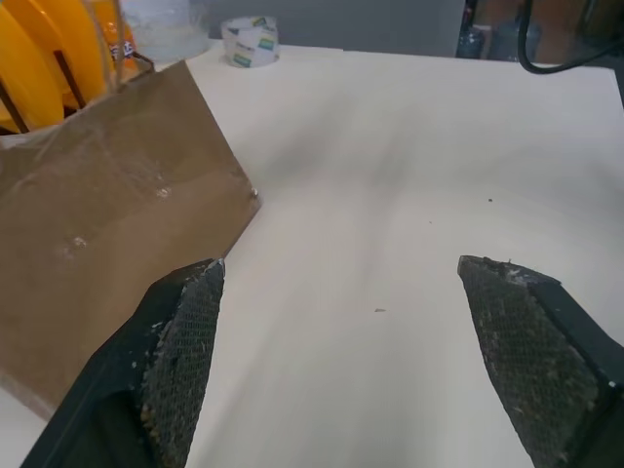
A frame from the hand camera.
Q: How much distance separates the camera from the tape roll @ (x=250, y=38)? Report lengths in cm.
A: 58.9
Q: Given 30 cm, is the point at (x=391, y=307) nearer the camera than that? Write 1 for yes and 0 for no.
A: 1
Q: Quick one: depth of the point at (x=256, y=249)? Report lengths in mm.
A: 295
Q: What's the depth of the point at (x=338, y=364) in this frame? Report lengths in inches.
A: 8.6
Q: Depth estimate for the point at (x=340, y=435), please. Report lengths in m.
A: 0.190
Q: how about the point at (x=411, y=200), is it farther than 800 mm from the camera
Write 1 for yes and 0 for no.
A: 0
